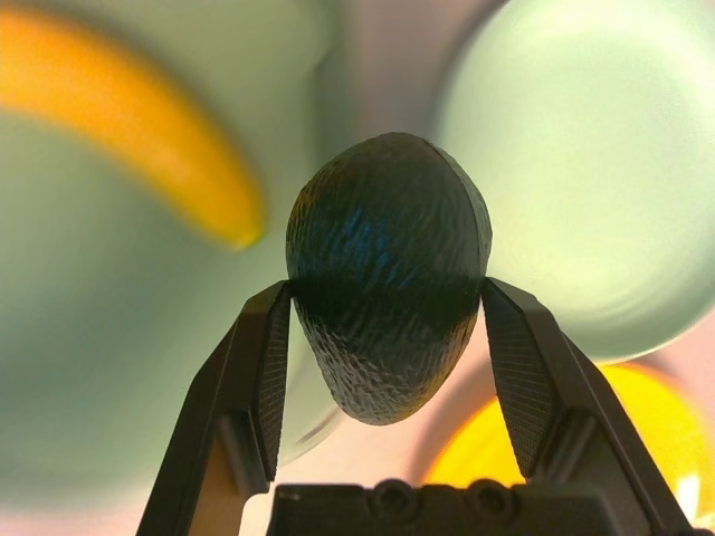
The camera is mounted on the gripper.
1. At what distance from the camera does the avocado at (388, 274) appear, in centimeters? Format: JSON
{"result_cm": 11.3}
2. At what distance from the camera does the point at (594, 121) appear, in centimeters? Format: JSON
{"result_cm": 21.5}
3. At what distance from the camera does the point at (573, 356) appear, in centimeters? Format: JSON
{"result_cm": 9.8}
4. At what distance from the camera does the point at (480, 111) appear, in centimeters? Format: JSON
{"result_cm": 20.7}
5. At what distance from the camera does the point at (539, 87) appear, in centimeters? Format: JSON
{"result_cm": 20.8}
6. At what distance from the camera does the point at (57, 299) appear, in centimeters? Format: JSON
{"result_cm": 18.6}
